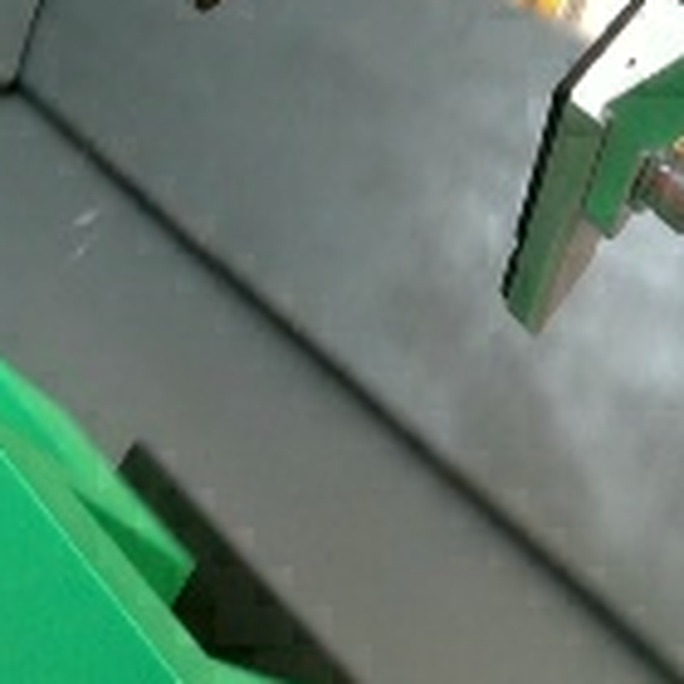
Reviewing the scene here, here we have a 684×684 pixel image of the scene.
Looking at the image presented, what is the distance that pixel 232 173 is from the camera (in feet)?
1.383

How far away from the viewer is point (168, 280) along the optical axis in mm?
386

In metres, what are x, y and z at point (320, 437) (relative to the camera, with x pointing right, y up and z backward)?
(-0.010, -0.031, -0.344)

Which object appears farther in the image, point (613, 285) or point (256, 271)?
point (256, 271)

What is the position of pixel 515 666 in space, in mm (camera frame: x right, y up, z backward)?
(63, -88, -289)

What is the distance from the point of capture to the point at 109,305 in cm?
35.0

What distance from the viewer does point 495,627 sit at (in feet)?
0.982

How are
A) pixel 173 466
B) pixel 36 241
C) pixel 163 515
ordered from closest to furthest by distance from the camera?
pixel 163 515, pixel 173 466, pixel 36 241

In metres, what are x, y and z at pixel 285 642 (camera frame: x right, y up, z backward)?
(-0.015, -0.059, -0.207)

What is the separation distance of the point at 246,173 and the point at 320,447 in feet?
0.459

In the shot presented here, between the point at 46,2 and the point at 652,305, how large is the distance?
0.398 meters

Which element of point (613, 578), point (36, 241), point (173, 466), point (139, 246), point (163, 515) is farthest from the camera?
point (139, 246)

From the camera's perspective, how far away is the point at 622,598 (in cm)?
32.2

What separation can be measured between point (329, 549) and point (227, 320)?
12.2 cm

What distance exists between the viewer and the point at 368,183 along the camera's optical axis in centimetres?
40.4

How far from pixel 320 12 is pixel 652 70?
1.225 feet

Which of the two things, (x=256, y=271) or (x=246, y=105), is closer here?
(x=256, y=271)

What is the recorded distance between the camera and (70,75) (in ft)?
1.532

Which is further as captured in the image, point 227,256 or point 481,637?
point 227,256

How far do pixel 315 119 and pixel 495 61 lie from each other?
103 mm

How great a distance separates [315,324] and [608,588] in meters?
0.160

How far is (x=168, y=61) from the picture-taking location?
455 millimetres

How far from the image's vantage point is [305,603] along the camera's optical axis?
27.0cm
